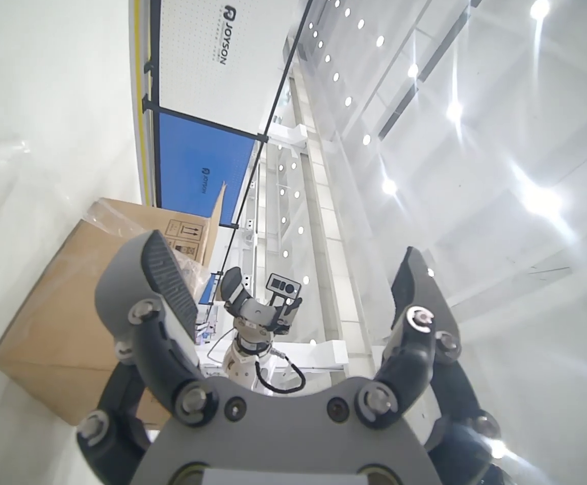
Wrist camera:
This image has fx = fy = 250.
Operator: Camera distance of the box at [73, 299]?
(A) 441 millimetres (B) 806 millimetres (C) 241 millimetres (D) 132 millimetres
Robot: (C) 241 millimetres
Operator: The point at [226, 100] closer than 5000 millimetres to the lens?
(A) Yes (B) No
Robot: (A) Yes
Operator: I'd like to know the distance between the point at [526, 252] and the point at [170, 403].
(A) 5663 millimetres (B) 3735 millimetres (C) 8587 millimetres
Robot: (A) 5663 millimetres
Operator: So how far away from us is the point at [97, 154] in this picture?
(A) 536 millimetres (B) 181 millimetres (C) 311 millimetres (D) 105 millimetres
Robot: (C) 311 millimetres
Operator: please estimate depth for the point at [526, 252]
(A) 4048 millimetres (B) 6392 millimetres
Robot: (A) 4048 millimetres
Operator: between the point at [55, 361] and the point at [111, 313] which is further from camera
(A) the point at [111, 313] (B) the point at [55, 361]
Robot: (B) the point at [55, 361]
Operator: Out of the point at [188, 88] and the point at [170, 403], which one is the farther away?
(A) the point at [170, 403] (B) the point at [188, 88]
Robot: (B) the point at [188, 88]
